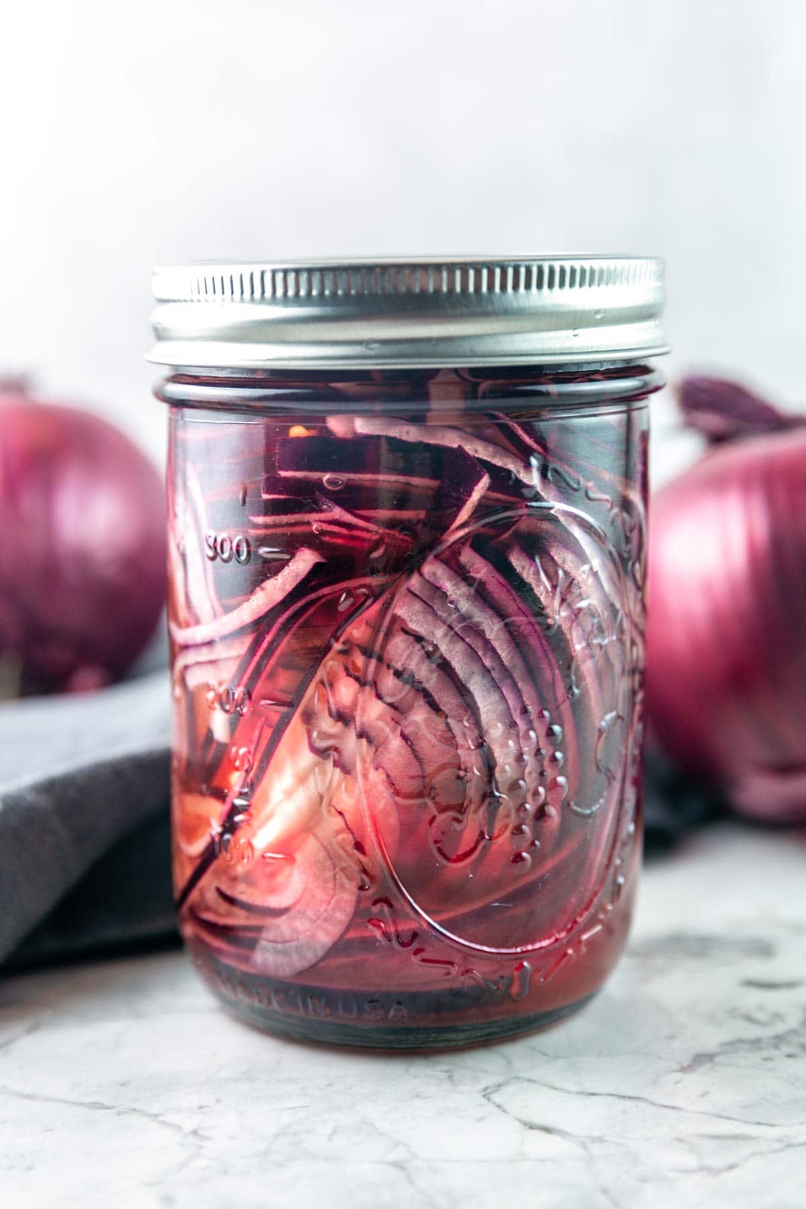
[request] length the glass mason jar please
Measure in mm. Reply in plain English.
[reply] It's about 134 millimetres long.
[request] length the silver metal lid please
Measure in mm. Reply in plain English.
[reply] It's about 84 millimetres long.
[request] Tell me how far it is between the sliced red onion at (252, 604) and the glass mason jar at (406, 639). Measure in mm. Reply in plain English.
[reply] That's roughly 28 millimetres.
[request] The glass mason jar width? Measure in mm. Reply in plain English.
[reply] Best guess: 81 millimetres.
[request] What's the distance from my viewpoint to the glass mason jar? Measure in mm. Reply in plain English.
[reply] 350 millimetres.
